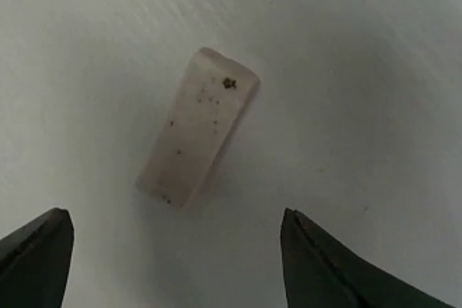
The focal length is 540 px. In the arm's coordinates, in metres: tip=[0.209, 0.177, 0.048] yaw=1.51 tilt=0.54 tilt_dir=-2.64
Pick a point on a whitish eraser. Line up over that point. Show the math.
Whitish eraser: at (217, 88)
Going straight down, the gripper lands at: (208, 175)
Offset right in the image ≈ 0.002 m
Offset up in the image ≈ 0.030 m
Image right, in the arm's axes = (cos(yaw), sin(yaw)) = (cos(1.51), sin(1.51)) = (0.061, 0.998)
Image up, in the arm's axes = (-sin(yaw), cos(yaw)) = (-0.998, 0.061)
Move = offset right × image right + offset up × image up = 0.002 × (0.061, 0.998) + 0.030 × (-0.998, 0.061) = (-0.030, 0.004) m
Target = tip + move = (0.209, 0.177) + (-0.030, 0.004) = (0.179, 0.181) m
Length of the move = √((-0.030)² + 0.004²) = 0.030 m
Already lined up (within 0.02 m)? 0.030 ≥ 0.02, so no
